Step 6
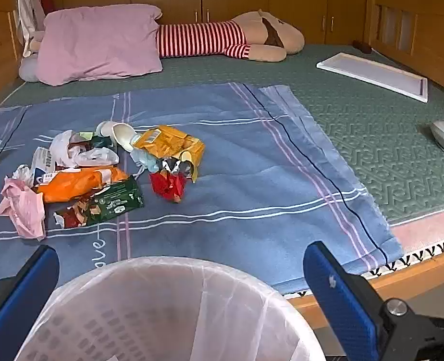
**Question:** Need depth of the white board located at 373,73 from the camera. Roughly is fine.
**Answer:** 1130 millimetres

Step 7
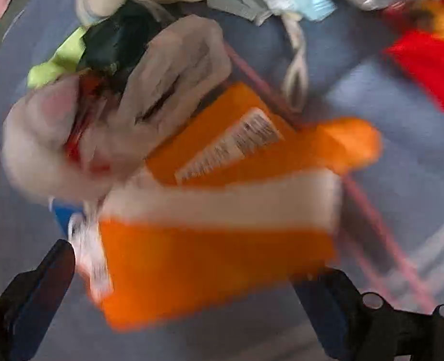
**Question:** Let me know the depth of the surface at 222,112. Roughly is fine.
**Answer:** 121 millimetres

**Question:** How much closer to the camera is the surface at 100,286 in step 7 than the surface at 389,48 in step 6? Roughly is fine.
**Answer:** 1274 millimetres

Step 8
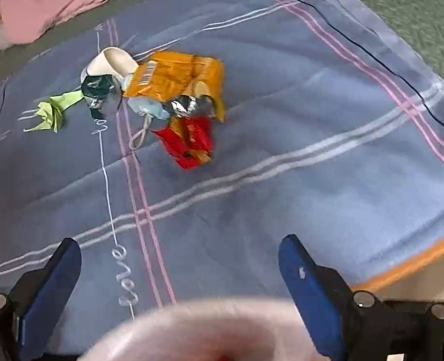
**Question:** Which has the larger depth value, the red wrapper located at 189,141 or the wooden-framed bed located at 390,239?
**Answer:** the red wrapper

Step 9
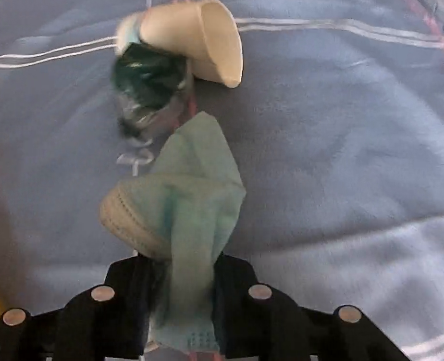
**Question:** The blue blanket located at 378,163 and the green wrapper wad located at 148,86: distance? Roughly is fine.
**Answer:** 171 millimetres

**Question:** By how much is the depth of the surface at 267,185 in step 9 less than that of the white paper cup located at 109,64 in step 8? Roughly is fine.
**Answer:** 193 millimetres

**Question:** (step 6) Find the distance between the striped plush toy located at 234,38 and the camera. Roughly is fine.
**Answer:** 1189 millimetres

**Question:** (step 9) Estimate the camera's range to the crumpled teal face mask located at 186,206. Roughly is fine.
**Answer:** 101 millimetres

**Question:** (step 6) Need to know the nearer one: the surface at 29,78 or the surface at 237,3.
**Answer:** the surface at 29,78

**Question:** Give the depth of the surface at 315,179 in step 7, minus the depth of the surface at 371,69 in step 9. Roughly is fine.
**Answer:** -142 millimetres

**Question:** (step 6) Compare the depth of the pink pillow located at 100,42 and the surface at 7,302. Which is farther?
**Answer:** the pink pillow located at 100,42

